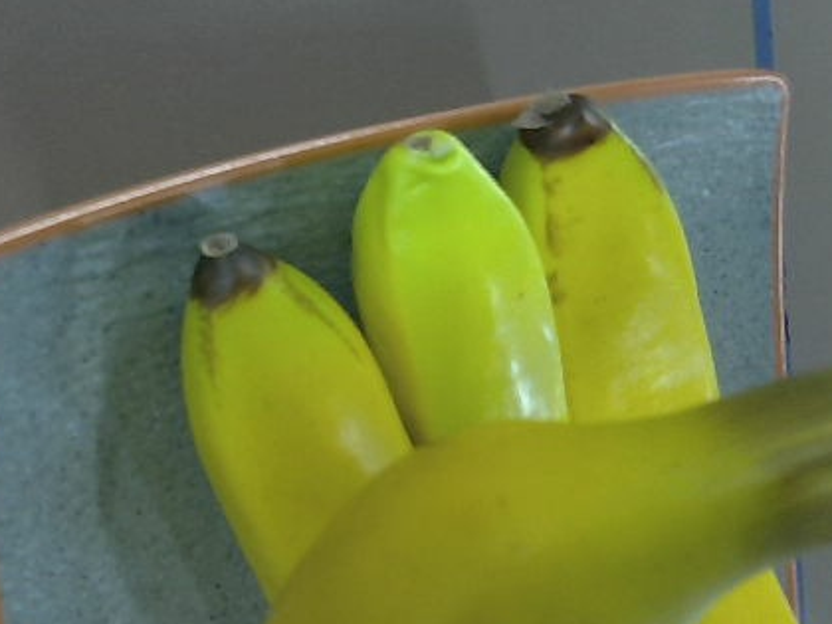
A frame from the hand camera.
**Question:** Would the horizontal pixel coordinate of the centre be larger than that of the plate at pixel column 111, row 585?
**Answer:** Yes

**Question:** Which side of the banana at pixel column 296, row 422, left or right, should a spoon go if it must sit between the banana and the yellow-green fruit at pixel column 444, row 260 in the picture?
**Answer:** Right

**Question:** After rotating the image 180 degrees, would the banana be shown lower than the yellow-green fruit at pixel column 444, row 260?
**Answer:** No

**Question:** Suppose the image were accidentally flipped horizontally. Would the banana then show up to the right or left of the yellow-green fruit at pixel column 444, row 260?
**Answer:** Right

**Question:** Ranked by vertical place in the image, with rank 1 nearest the top edge, which of the banana or the yellow-green fruit at pixel column 444, row 260 has the higher-numbered rank?
**Answer:** The banana

